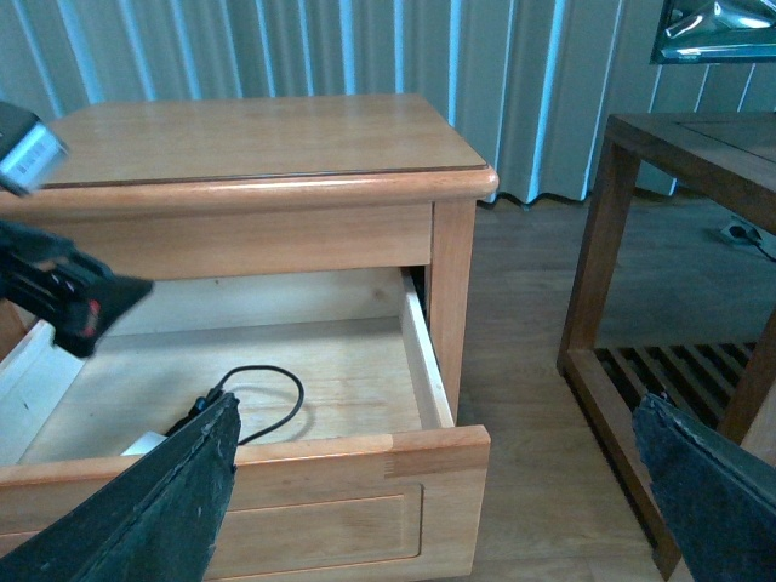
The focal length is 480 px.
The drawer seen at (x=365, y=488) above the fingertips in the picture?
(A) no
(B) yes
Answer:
(A)
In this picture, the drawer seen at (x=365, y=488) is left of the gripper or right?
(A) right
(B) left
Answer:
(B)
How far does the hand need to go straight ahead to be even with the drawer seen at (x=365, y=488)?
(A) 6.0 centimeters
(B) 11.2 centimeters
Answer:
(B)
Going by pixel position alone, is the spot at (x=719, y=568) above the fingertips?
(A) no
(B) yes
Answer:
(A)
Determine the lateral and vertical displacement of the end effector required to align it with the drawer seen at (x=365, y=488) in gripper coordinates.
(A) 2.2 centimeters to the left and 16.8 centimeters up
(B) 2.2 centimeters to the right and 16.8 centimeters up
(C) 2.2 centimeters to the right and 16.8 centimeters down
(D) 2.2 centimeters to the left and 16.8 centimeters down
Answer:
(D)
